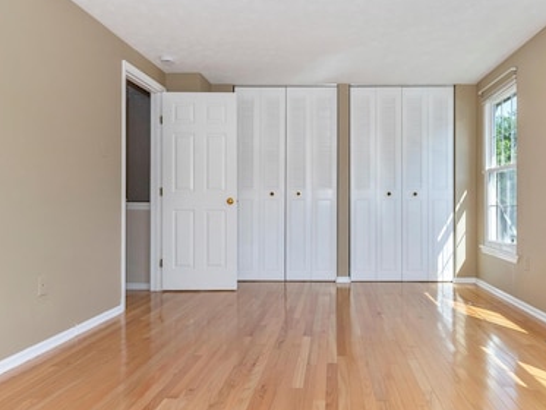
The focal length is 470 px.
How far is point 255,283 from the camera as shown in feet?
18.3

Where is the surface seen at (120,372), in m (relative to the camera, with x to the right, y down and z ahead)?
(-0.82, 0.92, 2.68)

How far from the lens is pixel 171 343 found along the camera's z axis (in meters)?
3.22

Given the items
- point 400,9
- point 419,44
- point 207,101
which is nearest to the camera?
point 400,9

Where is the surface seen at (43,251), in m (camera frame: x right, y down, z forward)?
(-1.43, 0.29, 3.14)

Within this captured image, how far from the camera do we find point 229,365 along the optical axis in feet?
8.96

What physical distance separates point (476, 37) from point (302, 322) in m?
2.78

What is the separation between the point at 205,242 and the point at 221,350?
6.99ft

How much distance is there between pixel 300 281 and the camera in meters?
5.58

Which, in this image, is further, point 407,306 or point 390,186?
point 390,186

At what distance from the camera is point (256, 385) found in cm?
240

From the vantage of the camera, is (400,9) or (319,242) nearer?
(400,9)

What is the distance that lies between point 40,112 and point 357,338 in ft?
8.28

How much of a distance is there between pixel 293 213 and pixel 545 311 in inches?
116

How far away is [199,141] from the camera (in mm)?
5030

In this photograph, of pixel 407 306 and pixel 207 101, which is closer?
pixel 407 306

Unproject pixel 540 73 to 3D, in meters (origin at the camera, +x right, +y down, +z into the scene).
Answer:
(2.19, -1.07, 3.58)

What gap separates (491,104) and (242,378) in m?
4.13

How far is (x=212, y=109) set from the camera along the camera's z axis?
5.00m

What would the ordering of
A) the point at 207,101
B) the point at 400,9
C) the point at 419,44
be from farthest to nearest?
1. the point at 207,101
2. the point at 419,44
3. the point at 400,9

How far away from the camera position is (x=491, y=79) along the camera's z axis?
15.7ft

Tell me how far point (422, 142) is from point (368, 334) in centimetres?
291

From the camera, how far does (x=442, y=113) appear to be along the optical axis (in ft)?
17.6
